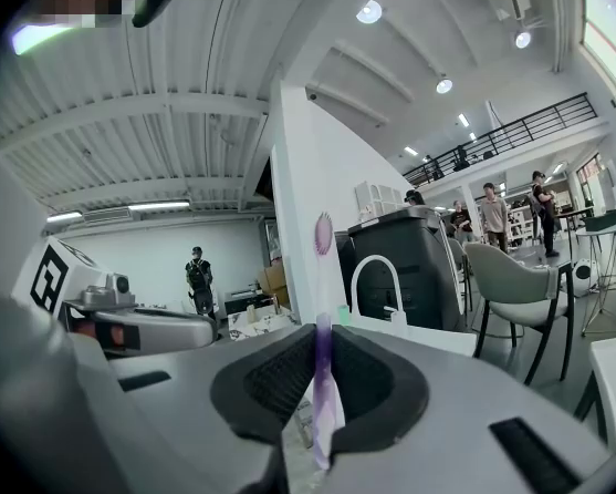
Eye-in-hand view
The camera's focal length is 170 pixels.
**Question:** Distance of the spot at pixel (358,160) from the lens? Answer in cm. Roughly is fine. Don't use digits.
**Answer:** two hundred fifty-eight centimetres

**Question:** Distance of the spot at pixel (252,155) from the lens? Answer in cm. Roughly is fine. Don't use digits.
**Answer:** two hundred eight centimetres

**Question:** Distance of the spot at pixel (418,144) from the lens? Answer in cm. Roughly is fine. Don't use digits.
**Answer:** four hundred seventy-five centimetres

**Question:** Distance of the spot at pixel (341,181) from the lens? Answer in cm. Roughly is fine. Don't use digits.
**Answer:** two hundred twenty-eight centimetres

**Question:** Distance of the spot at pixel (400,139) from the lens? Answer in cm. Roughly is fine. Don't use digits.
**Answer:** four hundred seventy-nine centimetres

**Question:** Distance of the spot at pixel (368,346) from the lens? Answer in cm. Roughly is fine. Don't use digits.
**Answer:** eight centimetres

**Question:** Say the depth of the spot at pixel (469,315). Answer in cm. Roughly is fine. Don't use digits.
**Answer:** one hundred fifteen centimetres

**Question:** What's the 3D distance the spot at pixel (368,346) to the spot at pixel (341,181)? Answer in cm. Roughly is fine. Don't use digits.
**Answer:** two hundred forty-six centimetres

